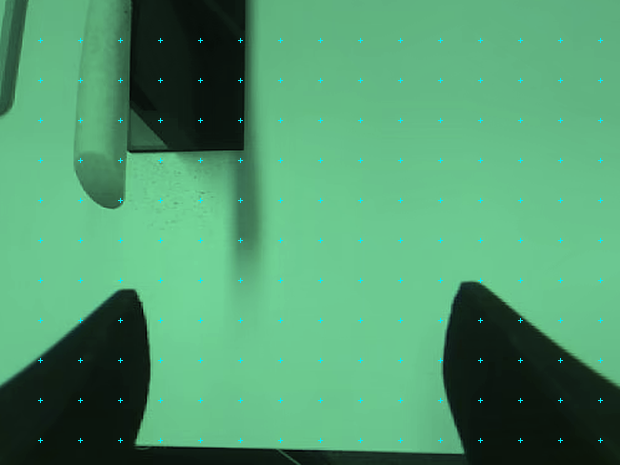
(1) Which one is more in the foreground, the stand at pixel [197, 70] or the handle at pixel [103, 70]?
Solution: the handle
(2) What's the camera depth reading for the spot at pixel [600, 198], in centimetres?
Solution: 37.8cm
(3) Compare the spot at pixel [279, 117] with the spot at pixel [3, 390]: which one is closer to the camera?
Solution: the spot at pixel [3, 390]
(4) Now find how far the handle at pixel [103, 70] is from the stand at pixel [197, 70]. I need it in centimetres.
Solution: 13.6cm
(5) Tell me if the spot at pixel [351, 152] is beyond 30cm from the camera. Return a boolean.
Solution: true
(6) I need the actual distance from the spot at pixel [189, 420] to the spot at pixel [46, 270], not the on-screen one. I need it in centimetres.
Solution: 13.4cm
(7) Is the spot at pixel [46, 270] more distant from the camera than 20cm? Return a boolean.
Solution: true
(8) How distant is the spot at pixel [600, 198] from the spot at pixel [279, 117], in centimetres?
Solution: 20.8cm
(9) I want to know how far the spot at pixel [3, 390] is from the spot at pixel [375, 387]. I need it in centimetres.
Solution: 30.6cm
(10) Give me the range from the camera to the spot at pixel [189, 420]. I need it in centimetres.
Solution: 37.5cm
